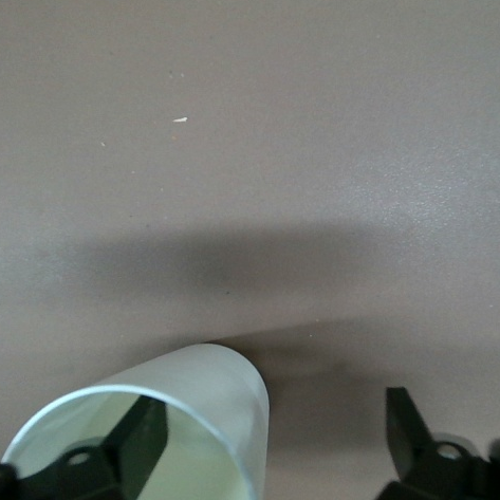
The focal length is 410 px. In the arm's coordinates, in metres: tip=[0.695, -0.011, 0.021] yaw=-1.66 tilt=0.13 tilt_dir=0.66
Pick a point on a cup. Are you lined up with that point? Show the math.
Cup: at (208, 388)
Spot straight below the gripper: (274, 396)
Error right in the picture ≈ -0.015 m
Error up in the picture ≈ 0.018 m
Picture right, in the arm's axes = (cos(yaw), sin(yaw)) = (cos(-1.66), sin(-1.66)) = (-0.089, -0.996)
Picture up, in the arm's axes = (-sin(yaw), cos(yaw)) = (0.996, -0.089)
Move = error right × picture right + error up × picture up = -0.015 × (-0.089, -0.996) + 0.018 × (0.996, -0.089) = (0.019, 0.013) m
Goal = tip + move = (0.695, -0.011) + (0.019, 0.013) = (0.714, 0.002) m
Length of the move = √(0.019² + 0.013²) = 0.023 m
Lined up (within 0.02 m)? 0.023 ≥ 0.02, so no
